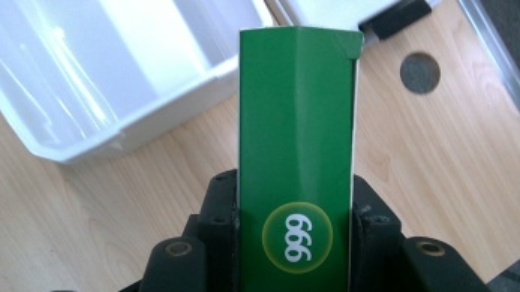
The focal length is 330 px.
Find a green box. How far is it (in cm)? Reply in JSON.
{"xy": [297, 60], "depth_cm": 7.9}
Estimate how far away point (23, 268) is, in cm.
31.7
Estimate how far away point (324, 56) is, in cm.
8.0
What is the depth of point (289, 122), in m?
0.080
